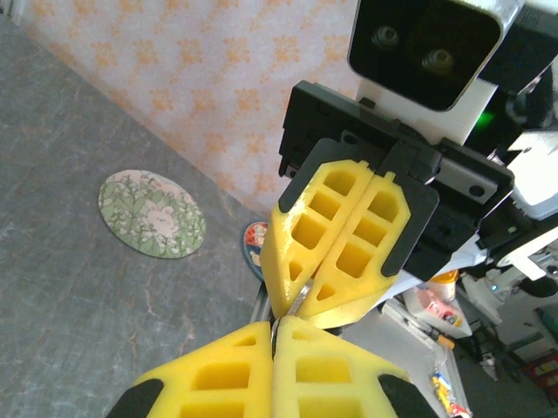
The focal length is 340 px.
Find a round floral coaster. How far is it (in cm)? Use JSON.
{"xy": [153, 213], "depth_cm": 55.4}
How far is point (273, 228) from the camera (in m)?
0.13
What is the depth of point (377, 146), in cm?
15.1
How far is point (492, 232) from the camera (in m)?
0.42
